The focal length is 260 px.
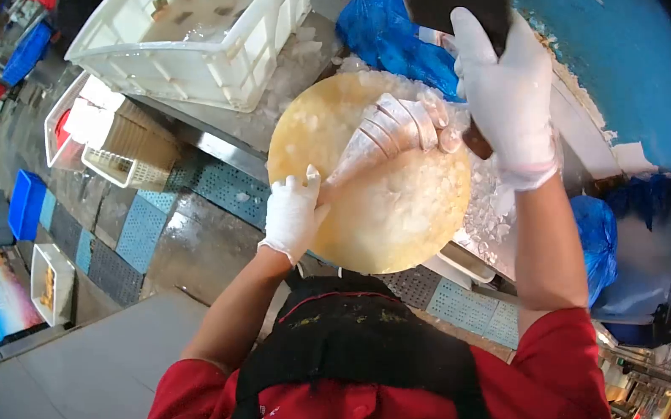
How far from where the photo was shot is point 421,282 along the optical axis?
121.0 cm

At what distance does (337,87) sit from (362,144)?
0.457 feet

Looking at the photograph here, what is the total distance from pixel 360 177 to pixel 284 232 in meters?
0.177

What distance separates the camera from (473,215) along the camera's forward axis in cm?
52.3

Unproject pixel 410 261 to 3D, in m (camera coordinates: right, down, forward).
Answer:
(0.141, 0.096, 0.465)

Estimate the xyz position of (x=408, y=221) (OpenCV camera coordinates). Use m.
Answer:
(0.136, 0.022, 0.470)

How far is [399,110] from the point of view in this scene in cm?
44.5

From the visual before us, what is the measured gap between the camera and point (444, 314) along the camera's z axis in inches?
48.06

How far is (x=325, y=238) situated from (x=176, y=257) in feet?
3.757

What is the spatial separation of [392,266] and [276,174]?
267 mm

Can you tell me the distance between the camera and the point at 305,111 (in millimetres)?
470

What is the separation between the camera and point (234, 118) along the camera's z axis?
1.619 feet

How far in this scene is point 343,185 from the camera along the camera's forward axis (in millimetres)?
455

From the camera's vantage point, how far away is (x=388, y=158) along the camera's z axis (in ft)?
1.491

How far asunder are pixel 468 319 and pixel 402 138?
1234 mm

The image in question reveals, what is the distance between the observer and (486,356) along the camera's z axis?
191mm

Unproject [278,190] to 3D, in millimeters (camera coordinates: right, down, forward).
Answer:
(-90, -31, 400)
